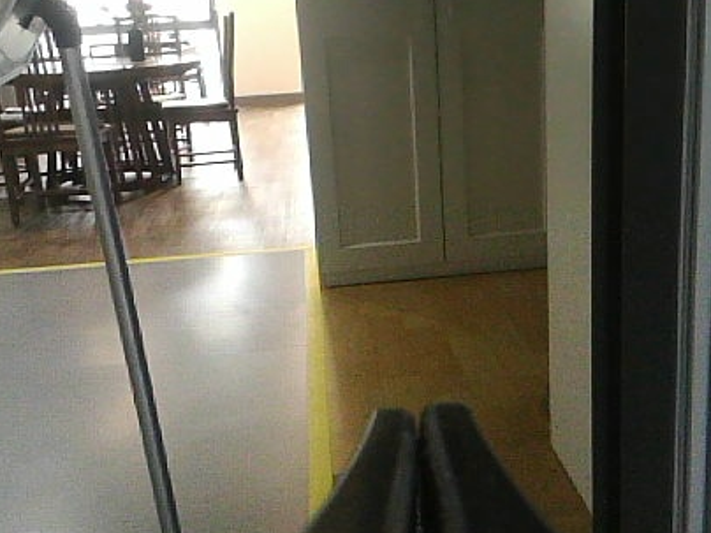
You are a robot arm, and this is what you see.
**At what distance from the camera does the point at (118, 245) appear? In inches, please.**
42.4

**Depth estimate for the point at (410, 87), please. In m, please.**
3.248

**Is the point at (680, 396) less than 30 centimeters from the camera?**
no

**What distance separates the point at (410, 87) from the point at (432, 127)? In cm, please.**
17.3

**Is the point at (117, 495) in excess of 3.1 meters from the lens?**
no

